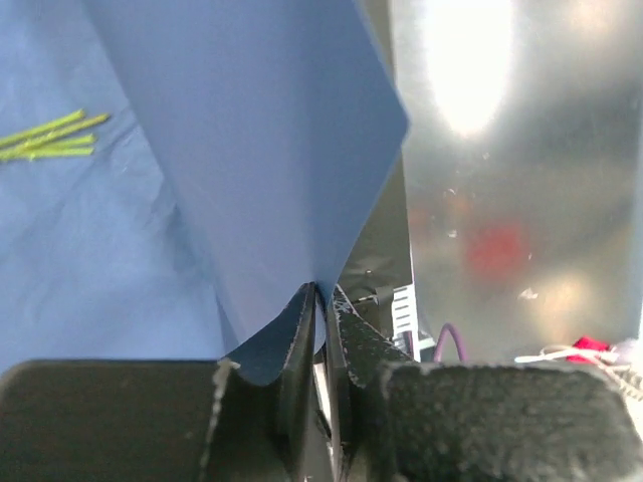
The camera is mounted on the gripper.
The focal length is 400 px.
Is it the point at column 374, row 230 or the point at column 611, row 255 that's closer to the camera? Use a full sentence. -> In this photo, of the point at column 374, row 230 and the point at column 611, row 255, the one closer to the camera is the point at column 374, row 230.
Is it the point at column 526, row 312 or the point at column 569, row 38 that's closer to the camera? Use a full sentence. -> In this photo, of the point at column 526, row 312 and the point at column 569, row 38, the one closer to the camera is the point at column 569, row 38.
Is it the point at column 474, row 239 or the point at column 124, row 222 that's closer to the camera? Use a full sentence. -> In this photo, of the point at column 474, row 239 and the point at column 124, row 222, the one closer to the camera is the point at column 124, row 222.
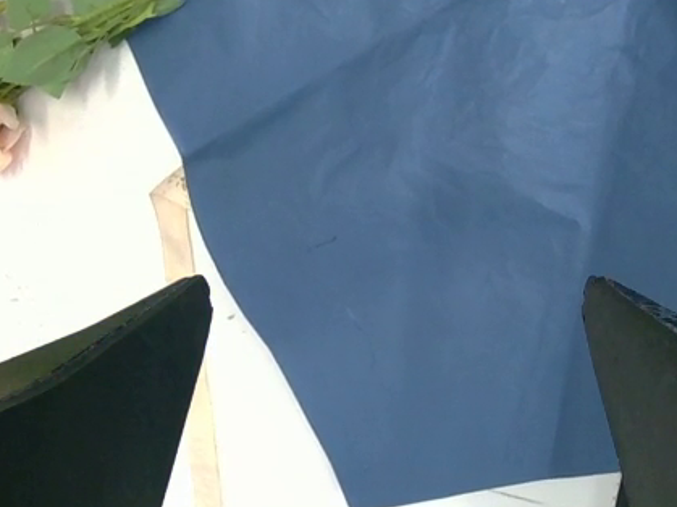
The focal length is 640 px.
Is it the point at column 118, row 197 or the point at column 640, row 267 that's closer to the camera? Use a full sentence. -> In this photo, of the point at column 118, row 197 and the point at column 640, row 267, the one closer to the camera is the point at column 640, row 267.
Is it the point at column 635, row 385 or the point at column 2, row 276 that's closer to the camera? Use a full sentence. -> In this photo, of the point at column 635, row 385 and the point at column 2, row 276, the one closer to the camera is the point at column 635, row 385.
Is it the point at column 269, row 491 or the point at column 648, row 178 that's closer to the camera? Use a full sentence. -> In this photo, of the point at column 269, row 491 and the point at column 648, row 178, the one closer to the camera is the point at column 648, row 178.
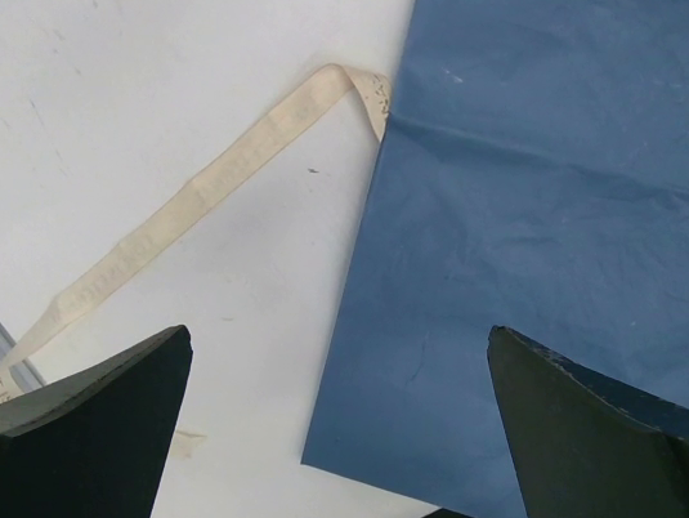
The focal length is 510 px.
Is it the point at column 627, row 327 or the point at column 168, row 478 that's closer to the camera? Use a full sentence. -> In this photo, of the point at column 627, row 327 and the point at column 168, row 478, the one closer to the camera is the point at column 627, row 327.
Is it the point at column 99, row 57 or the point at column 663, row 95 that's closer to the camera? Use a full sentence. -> In this photo, of the point at column 99, row 57 and the point at column 663, row 95, the one closer to the camera is the point at column 663, row 95.
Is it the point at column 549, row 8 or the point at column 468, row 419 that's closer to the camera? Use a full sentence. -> In this photo, of the point at column 549, row 8 and the point at column 468, row 419, the one closer to the camera is the point at column 549, row 8.
